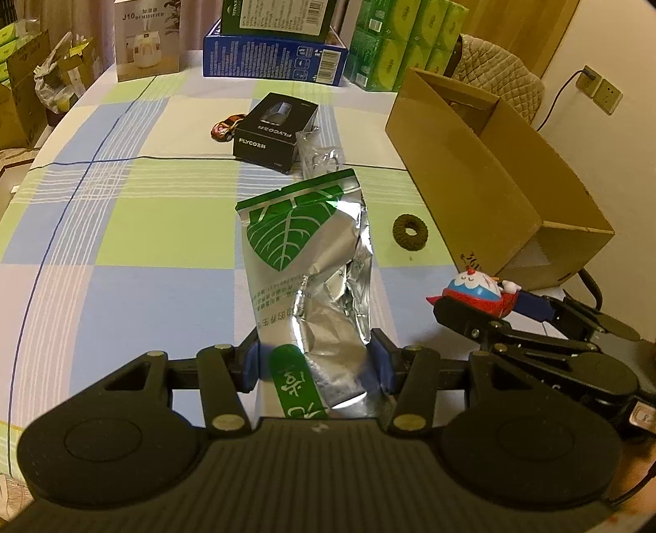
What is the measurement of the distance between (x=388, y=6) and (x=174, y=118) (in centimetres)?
44.8

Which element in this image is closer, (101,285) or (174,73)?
(101,285)

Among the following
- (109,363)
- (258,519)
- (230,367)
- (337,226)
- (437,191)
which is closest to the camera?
(258,519)

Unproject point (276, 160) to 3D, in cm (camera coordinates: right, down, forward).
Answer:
(-6.4, -13.1, 36.5)

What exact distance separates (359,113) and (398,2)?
0.262m

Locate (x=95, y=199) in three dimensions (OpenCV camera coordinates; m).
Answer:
(-0.276, -0.078, 0.286)

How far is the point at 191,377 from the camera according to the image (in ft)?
0.295

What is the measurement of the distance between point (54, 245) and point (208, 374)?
12.33 inches

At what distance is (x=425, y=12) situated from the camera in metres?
0.460

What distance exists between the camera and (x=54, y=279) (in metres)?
0.220

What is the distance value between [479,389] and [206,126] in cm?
46.5

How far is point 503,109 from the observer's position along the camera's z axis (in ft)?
1.493

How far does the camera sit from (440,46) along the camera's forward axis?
1.826ft

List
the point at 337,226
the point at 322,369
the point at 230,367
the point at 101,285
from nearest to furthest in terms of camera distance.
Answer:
the point at 230,367
the point at 322,369
the point at 337,226
the point at 101,285

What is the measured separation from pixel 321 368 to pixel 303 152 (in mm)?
266

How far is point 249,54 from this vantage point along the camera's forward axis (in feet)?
1.559

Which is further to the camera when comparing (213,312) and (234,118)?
(234,118)

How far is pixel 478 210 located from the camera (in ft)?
0.992

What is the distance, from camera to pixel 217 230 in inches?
11.97

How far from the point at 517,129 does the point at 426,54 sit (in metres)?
0.298

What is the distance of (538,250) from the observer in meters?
0.259

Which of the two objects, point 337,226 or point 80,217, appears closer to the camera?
point 337,226

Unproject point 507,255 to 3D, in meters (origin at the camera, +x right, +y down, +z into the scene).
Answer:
(0.176, -0.009, 0.267)
